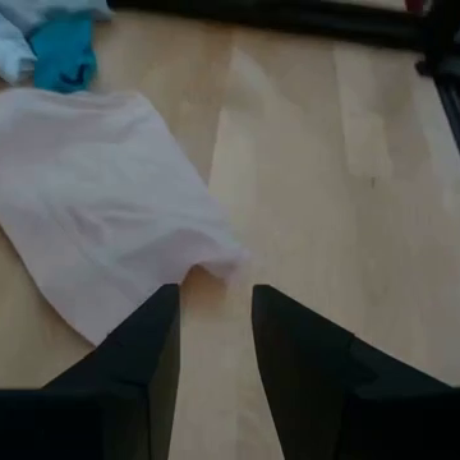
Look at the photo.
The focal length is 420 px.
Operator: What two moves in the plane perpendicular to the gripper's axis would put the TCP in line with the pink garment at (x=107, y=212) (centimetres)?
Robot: The gripper should go 6.6 cm to the left and 3.6 cm down.
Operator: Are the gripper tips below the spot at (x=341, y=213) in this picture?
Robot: Yes.
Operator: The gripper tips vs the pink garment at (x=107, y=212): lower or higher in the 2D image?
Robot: In the 2D image, the gripper tips appear lower than the pink garment at (x=107, y=212).
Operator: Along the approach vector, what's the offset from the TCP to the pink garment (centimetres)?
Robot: Approximately 20.4 cm.
